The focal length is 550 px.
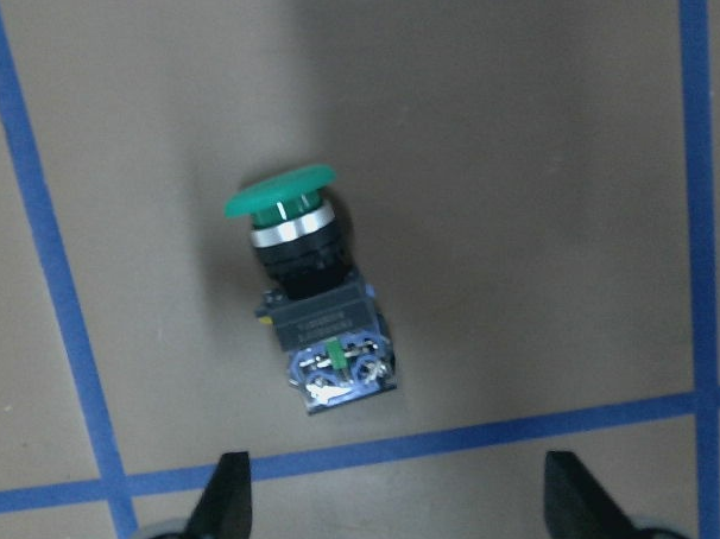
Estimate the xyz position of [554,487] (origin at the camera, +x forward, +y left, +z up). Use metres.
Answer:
(0.142, -0.050, -0.056)

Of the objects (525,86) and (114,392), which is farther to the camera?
(114,392)

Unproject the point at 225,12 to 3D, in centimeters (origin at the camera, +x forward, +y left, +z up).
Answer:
(18.5, 4.6, 8.7)

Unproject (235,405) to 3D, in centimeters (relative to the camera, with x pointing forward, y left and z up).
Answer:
(21.6, 4.9, -5.3)

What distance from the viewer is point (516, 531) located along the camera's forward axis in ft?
0.752

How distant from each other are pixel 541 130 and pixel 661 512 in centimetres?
16.6

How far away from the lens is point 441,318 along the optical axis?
0.209 m

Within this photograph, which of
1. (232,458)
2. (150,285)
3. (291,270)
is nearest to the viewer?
(232,458)

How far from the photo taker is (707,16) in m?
0.188

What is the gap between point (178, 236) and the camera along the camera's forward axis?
20.1 centimetres

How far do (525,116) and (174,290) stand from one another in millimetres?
143

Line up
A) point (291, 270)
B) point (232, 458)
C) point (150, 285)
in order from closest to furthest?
point (232, 458) → point (291, 270) → point (150, 285)

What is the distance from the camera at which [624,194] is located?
20.0 centimetres

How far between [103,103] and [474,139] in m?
0.131

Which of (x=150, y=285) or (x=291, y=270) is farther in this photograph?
(x=150, y=285)

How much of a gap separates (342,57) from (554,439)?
0.549 ft

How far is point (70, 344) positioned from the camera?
0.210 meters

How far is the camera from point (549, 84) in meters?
0.192

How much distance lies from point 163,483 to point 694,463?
21.6 cm

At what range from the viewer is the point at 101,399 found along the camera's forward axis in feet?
0.704

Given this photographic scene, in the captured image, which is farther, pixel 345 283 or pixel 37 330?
pixel 37 330

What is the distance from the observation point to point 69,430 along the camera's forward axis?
0.712 ft

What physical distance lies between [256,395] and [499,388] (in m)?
0.095
